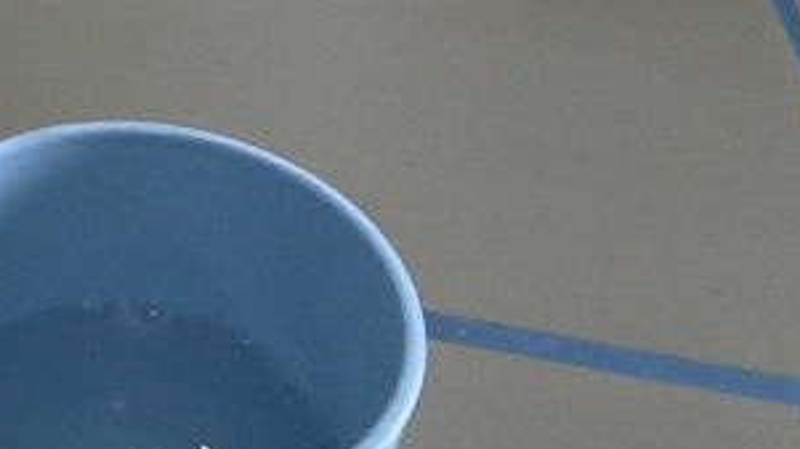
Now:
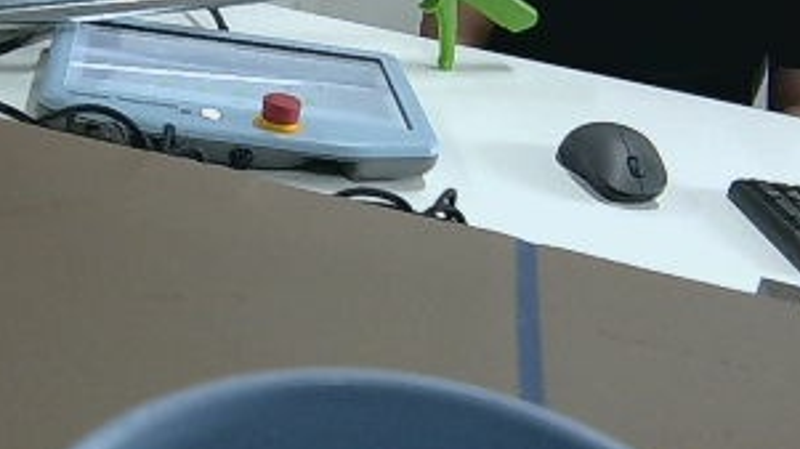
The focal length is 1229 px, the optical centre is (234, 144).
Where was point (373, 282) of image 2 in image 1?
out of view
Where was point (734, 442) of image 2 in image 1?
out of view
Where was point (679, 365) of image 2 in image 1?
out of view
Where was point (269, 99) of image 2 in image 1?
out of view
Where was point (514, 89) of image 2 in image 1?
out of view
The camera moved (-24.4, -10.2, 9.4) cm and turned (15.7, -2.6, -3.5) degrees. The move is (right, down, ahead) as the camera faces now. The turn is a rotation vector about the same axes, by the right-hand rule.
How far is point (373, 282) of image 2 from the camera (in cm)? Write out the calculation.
In image 1: out of view, so can't triangulate
Depth by eye ≈ 53.5 cm
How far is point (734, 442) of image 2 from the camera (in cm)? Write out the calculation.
In image 1: out of view, so can't triangulate
Depth by eye ≈ 46.5 cm
